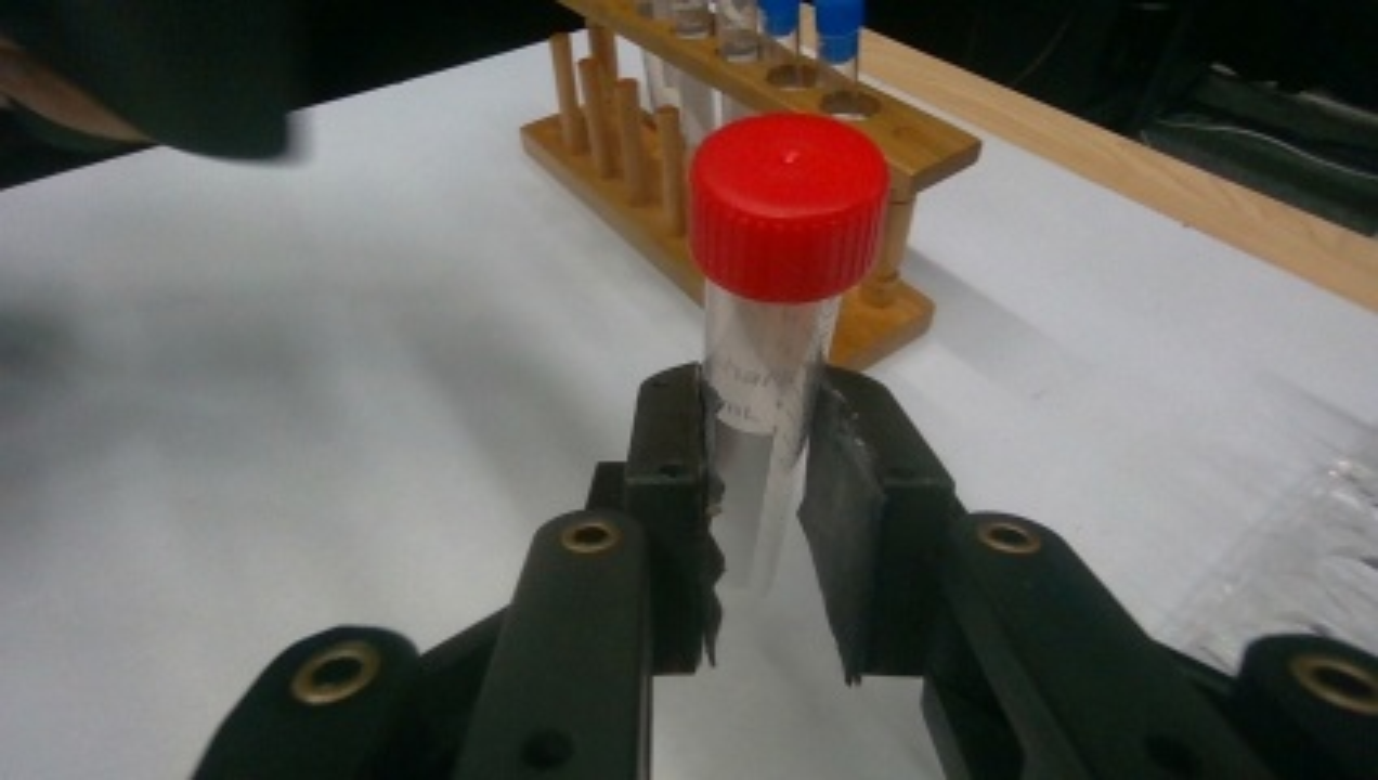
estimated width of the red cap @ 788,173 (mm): 16
